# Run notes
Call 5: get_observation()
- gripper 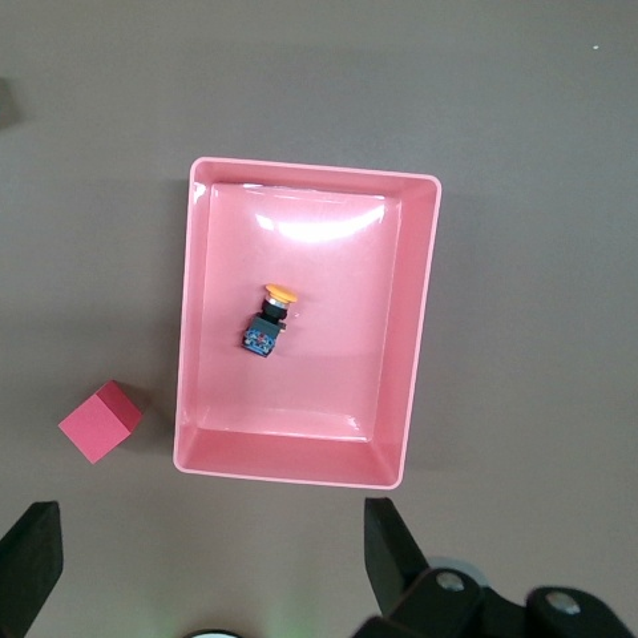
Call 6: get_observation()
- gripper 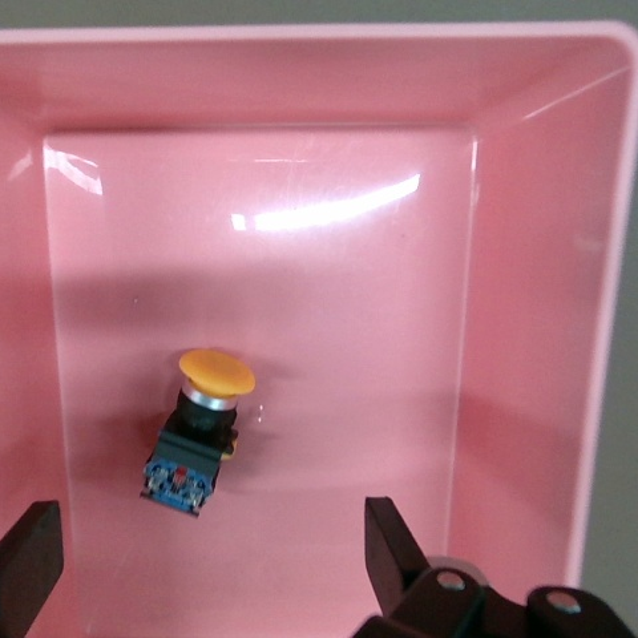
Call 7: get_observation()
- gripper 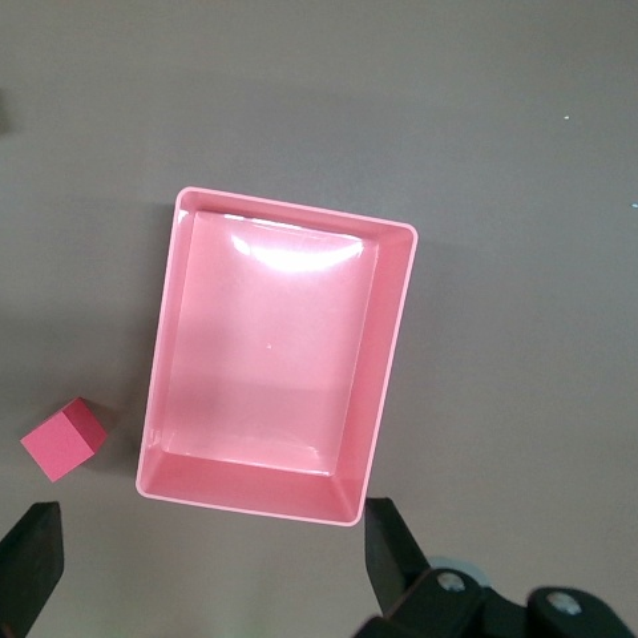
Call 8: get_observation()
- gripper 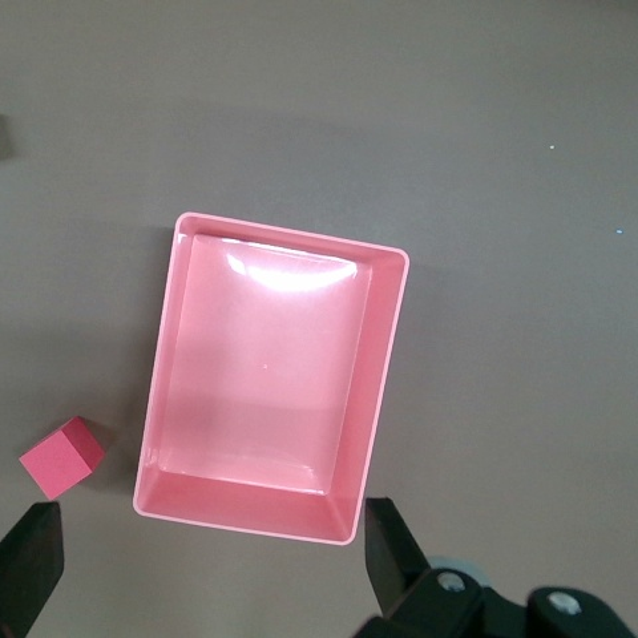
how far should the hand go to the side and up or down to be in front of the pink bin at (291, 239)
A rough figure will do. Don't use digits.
Right: six centimetres, up: ten centimetres

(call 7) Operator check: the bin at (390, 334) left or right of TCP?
Right

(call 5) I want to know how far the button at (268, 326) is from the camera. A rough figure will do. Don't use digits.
Fifty-eight centimetres

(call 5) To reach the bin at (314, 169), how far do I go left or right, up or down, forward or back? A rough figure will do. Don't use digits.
Right: eight centimetres, up: sixteen centimetres, forward: thirty-four centimetres

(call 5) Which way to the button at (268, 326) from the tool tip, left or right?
Right

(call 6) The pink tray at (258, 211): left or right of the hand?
Right

